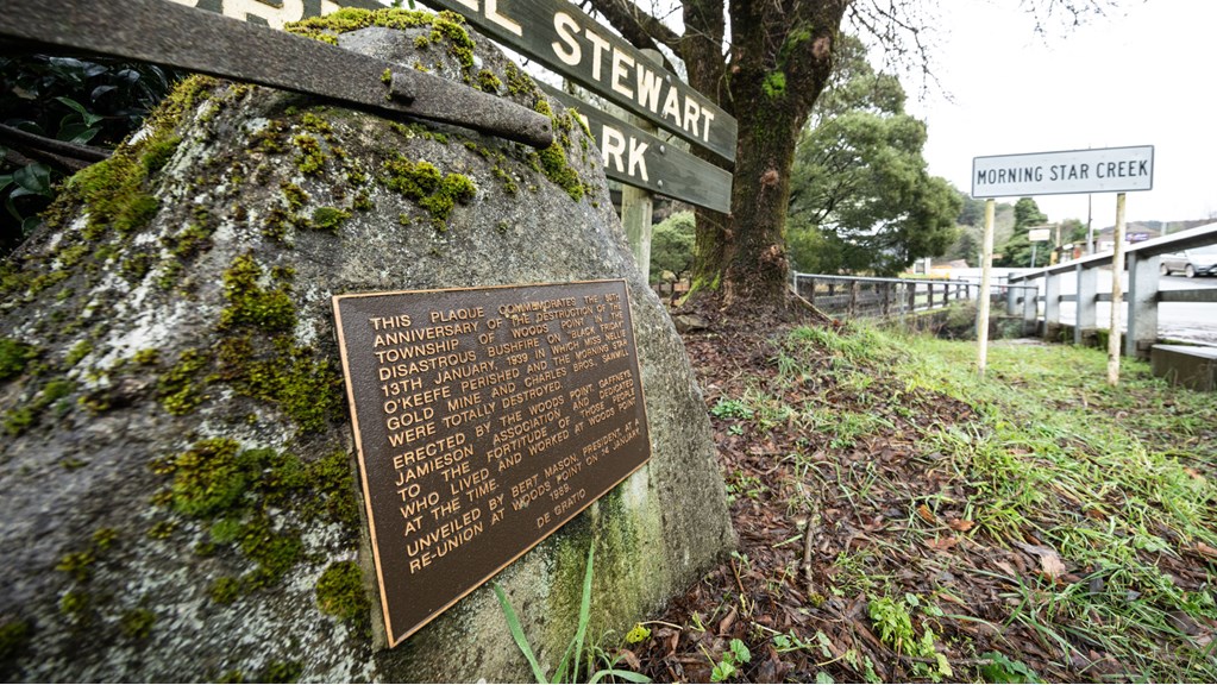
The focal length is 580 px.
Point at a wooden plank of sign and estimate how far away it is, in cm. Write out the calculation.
Pixel: (652, 159)
Opposite edges: (540, 85), (731, 206)
Apparent size = √((731 − 540)² + (206 − 85)²) = 226 px
Actual size ≈ 78.5 cm
Depth = focal length × actual size ÷ apparent size = 580 × 78.5 ÷ 226 = 201.5 cm
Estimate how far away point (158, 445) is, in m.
0.839
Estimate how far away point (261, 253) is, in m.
0.929
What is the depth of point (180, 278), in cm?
89.1
